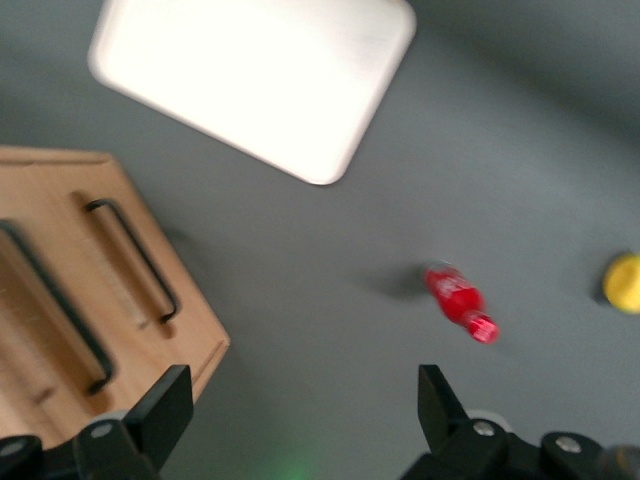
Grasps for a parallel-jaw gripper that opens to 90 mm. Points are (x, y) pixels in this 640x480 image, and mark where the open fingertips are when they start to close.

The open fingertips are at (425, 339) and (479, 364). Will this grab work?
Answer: No

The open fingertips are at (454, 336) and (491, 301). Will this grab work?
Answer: Yes

